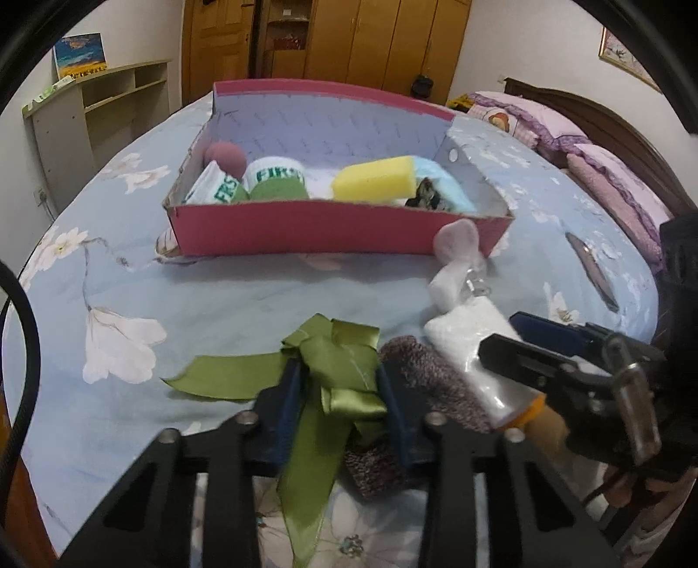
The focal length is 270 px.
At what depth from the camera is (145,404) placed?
10.8 centimetres

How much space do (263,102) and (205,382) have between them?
0.26 m

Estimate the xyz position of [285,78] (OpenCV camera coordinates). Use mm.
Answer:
(-532, -2263, 2020)

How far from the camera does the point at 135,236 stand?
0.17 meters

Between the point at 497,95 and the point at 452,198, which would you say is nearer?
the point at 452,198

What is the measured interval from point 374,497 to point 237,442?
0.08 metres

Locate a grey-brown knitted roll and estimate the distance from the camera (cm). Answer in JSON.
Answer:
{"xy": [432, 376], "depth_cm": 12.2}

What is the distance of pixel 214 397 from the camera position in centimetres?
11.9

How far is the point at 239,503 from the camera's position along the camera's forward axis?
44 millimetres

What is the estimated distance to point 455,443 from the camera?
63 mm

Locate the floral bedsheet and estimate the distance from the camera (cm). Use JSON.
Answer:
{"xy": [262, 302], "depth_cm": 15.9}

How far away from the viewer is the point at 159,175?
221 mm

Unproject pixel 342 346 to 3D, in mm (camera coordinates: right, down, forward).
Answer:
(2, 21, 115)

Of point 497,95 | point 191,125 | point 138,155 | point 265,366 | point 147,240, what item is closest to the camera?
point 265,366

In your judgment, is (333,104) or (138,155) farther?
(138,155)

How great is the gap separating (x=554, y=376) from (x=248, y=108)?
325 millimetres

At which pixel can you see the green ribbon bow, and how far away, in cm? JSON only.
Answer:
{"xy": [336, 372], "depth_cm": 10.3}

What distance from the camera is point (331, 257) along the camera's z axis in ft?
0.62

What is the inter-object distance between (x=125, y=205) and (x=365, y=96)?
0.27 metres

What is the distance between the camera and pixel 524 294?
20.4 cm
